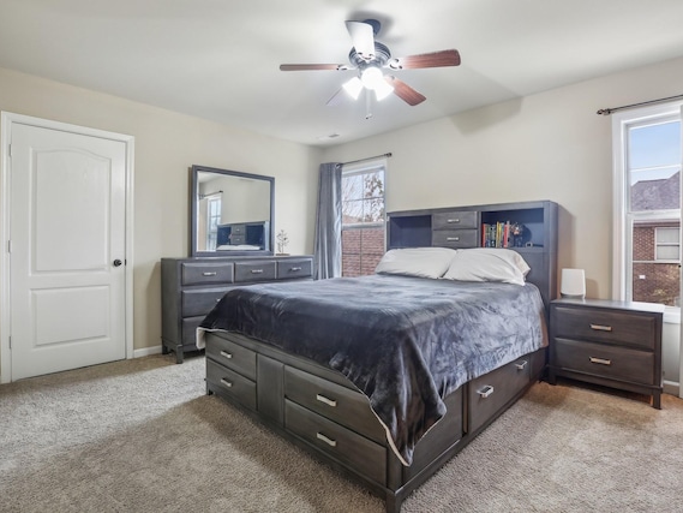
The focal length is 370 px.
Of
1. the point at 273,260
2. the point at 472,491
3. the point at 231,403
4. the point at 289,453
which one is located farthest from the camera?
the point at 273,260

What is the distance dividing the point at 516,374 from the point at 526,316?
42cm

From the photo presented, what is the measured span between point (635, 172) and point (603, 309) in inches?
48.7

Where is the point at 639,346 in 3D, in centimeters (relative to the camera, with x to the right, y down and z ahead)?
(206, 62, 256)

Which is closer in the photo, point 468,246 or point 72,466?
point 72,466

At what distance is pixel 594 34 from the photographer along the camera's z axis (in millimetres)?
2454

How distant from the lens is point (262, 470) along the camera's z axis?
180cm

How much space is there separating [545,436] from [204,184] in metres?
3.80

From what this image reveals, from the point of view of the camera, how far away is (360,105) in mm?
3726

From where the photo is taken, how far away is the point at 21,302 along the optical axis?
3026mm

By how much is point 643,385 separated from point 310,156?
14.2ft

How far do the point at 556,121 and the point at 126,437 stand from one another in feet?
13.4

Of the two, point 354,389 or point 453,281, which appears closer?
point 354,389

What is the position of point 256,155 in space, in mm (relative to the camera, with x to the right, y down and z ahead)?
(-1071, -1266, 4604)

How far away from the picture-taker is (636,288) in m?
3.05

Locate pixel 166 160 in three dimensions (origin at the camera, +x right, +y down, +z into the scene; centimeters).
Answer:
(-184, -101, 384)

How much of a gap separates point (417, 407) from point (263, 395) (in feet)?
3.38

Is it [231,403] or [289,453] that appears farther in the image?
[231,403]

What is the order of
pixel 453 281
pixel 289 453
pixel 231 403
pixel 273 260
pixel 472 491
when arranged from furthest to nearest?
pixel 273 260, pixel 453 281, pixel 231 403, pixel 289 453, pixel 472 491

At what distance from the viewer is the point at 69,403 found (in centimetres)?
257

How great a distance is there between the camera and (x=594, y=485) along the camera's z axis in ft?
5.54

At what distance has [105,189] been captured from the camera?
3420mm

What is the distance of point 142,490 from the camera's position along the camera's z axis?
165 cm
